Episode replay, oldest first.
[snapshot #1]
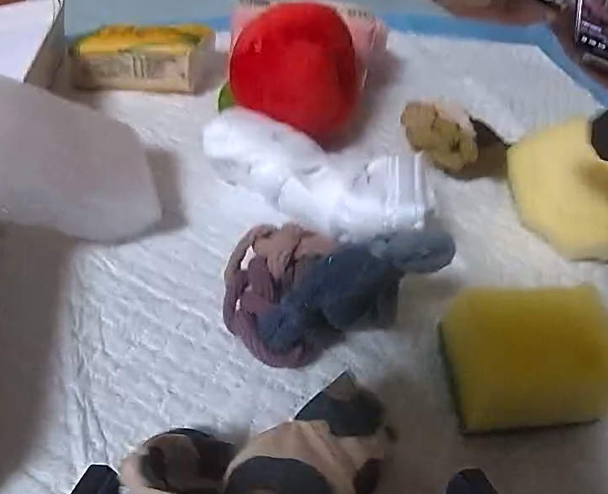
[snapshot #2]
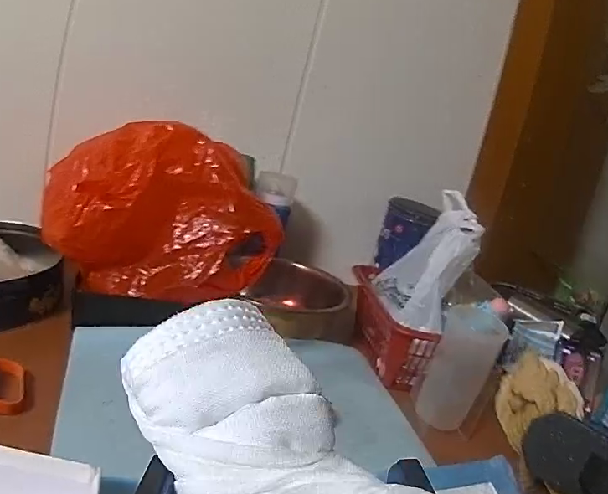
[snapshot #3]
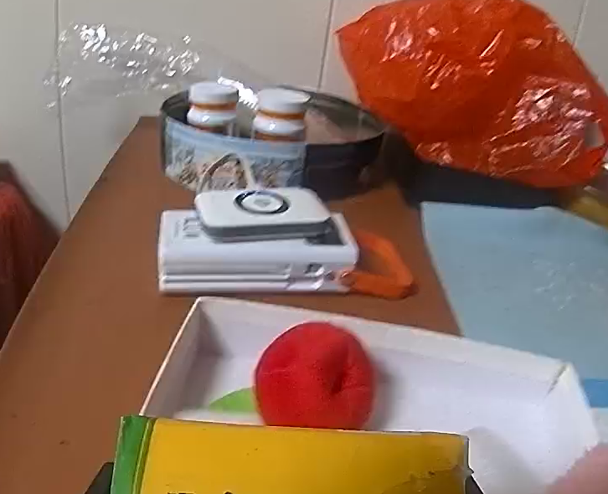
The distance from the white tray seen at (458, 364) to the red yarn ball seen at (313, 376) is 11.8 cm.
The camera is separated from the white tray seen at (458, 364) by 31.4 cm.
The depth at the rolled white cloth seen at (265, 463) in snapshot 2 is 9.6 cm.
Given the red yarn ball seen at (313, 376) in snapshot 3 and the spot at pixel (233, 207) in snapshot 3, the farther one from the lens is the spot at pixel (233, 207) in snapshot 3.
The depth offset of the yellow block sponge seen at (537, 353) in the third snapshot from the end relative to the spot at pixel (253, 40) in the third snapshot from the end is -6.5 cm.
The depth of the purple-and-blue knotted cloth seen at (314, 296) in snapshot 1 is 13.4 cm.
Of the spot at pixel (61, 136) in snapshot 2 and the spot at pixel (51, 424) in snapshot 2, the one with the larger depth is the spot at pixel (61, 136) in snapshot 2.
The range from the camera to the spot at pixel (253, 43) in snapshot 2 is 79.5 cm.
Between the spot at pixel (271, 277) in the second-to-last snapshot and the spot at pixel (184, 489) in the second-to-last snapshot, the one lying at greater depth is the spot at pixel (271, 277) in the second-to-last snapshot.
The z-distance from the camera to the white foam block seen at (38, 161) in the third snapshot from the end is 14.2 cm.
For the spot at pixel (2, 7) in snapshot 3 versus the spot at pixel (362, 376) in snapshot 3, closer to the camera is the spot at pixel (362, 376) in snapshot 3.
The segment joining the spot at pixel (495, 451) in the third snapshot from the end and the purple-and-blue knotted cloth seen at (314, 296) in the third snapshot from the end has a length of 7.6 cm.
